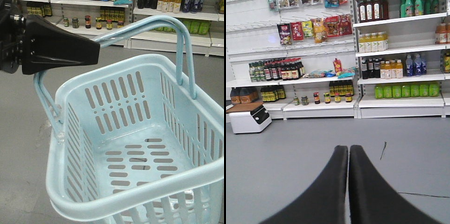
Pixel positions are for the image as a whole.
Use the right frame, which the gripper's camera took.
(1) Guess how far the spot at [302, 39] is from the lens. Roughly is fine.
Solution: Roughly 9 feet from the viewpoint.
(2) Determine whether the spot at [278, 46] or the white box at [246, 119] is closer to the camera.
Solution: the white box at [246, 119]
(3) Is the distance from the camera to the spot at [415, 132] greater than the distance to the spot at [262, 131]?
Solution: No
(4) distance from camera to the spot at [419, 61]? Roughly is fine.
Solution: The camera is 8 feet from the spot at [419, 61].
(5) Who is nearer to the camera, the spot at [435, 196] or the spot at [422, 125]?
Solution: The spot at [435, 196] is in front.
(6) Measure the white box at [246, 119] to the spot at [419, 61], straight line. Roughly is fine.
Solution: Around 6 feet, point to point.
